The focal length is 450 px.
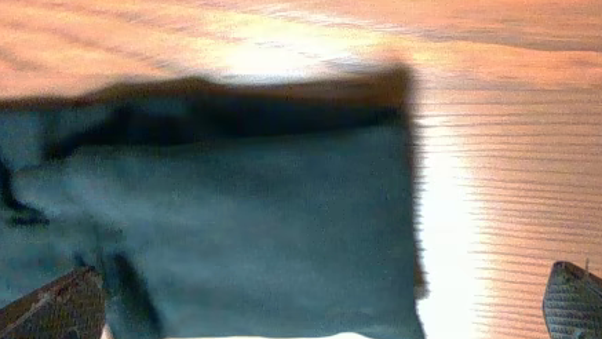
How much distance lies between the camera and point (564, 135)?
0.196 meters

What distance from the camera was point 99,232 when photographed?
25.5cm

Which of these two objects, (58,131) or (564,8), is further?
(58,131)

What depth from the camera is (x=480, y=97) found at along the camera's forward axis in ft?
0.644

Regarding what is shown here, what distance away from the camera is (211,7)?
0.205 m

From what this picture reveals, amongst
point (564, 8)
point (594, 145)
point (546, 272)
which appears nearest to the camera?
point (564, 8)

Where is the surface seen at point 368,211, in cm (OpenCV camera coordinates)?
(3.3, 2.0, 21.6)

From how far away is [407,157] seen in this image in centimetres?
21.1

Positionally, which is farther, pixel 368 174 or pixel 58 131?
pixel 58 131

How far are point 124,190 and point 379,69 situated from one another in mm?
138

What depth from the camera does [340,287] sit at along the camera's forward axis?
0.238 metres

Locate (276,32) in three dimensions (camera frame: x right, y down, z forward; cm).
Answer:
(-1.1, -6.4, 20.4)

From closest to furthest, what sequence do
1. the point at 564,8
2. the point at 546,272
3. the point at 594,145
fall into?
1. the point at 564,8
2. the point at 594,145
3. the point at 546,272

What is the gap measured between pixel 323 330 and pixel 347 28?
166 mm

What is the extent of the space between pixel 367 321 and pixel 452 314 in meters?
0.048

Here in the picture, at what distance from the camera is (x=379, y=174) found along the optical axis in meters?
0.208

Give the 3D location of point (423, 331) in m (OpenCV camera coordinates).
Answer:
(0.069, 0.091, 0.254)

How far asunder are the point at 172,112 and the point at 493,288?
19.1 cm

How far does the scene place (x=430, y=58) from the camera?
19.4 centimetres

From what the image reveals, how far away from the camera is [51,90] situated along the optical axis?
243mm

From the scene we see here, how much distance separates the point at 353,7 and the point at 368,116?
51mm

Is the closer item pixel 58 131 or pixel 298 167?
pixel 298 167

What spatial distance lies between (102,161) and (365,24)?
144mm
